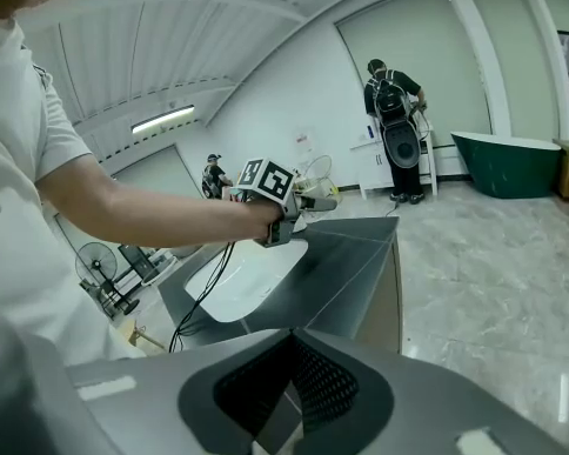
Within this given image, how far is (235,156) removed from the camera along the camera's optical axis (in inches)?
178.28

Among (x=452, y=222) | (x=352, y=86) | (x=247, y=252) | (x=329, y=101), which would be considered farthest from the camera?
(x=329, y=101)

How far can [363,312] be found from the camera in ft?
0.715

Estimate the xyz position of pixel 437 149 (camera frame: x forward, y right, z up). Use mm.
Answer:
(1750, 1930, 1050)

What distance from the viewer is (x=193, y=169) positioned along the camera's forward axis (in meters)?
4.624

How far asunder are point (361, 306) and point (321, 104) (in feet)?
10.148

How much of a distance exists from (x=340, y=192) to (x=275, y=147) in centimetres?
160.6

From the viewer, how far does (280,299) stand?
0.316m

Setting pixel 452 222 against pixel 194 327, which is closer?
pixel 194 327

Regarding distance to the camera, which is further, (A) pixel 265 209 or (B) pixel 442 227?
(B) pixel 442 227

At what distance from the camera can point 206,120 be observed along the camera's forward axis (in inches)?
172.39

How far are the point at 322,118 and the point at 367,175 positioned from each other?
1248mm

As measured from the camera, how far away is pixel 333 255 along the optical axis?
36.3 centimetres

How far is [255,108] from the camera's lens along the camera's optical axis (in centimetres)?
331.8

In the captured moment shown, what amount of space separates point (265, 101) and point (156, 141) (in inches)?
116.74

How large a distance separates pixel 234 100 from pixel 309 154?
7.361 ft

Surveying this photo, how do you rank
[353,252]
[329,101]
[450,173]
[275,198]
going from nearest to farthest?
[275,198]
[353,252]
[450,173]
[329,101]

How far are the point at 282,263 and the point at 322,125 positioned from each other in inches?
113.47

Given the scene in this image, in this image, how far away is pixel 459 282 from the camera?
772 millimetres

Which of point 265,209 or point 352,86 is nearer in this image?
point 265,209

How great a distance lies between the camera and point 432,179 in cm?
163.5

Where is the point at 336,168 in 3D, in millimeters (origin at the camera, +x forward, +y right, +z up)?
(2910, 879, 1015)

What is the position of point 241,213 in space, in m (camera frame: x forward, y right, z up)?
(0.290, -0.070, 0.024)
